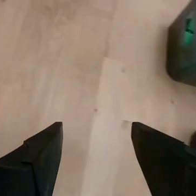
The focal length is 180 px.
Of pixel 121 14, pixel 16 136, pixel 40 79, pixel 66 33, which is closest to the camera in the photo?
pixel 16 136

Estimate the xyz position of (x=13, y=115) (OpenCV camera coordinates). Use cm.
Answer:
(-11.8, 2.4, 23.9)

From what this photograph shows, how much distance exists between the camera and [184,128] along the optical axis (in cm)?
31.1

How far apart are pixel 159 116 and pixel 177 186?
24.7 cm

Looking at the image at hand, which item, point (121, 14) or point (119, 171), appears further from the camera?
point (121, 14)

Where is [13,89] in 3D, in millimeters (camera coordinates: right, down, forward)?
(-123, -12, 246)

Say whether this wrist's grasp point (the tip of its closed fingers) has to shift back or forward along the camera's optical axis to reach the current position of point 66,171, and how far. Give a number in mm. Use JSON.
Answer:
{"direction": "forward", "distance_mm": 133}

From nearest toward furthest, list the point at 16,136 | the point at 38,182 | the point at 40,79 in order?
the point at 38,182, the point at 16,136, the point at 40,79

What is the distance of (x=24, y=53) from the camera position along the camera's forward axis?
26.3 centimetres

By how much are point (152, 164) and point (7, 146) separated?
0.683 feet

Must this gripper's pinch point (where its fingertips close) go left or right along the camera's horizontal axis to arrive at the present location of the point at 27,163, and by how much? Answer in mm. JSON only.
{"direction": "left", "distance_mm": 25}

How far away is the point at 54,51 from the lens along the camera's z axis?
0.28 metres

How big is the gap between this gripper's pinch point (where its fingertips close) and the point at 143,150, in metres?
0.03

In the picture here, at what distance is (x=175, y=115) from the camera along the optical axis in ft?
1.02

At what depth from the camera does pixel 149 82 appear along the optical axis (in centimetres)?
31.4

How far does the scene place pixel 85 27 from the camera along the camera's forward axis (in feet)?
1.00

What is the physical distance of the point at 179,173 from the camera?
0.215 ft

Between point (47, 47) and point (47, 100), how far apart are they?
86 mm

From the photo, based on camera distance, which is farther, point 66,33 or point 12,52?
point 66,33

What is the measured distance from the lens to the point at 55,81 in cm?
26.7

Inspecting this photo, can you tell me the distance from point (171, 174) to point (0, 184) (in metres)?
0.06

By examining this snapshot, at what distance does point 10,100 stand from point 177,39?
286mm

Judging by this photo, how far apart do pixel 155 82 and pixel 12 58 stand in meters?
0.24

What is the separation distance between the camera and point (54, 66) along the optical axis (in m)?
0.27

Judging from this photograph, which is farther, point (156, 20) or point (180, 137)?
point (156, 20)

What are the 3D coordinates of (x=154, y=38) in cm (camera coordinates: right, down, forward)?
(10.5, -11.2, 34.0)

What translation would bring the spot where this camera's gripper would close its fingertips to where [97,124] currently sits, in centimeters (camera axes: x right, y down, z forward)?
(-0.3, 2.1, 16.1)
